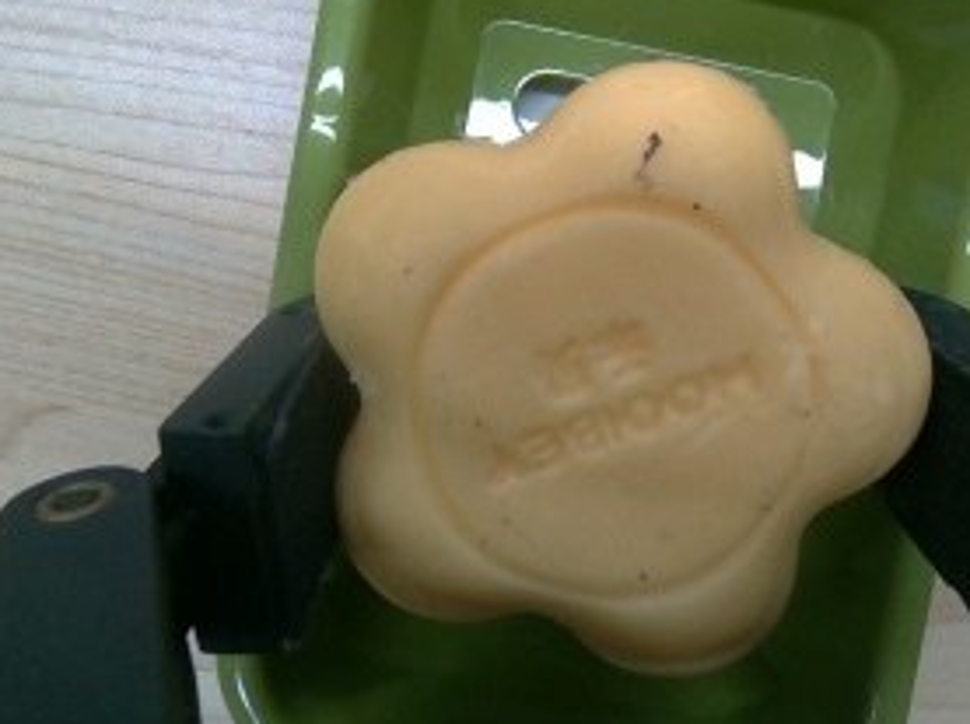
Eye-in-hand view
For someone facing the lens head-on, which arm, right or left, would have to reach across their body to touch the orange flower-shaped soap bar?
right

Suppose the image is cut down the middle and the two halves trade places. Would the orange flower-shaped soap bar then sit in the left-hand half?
yes

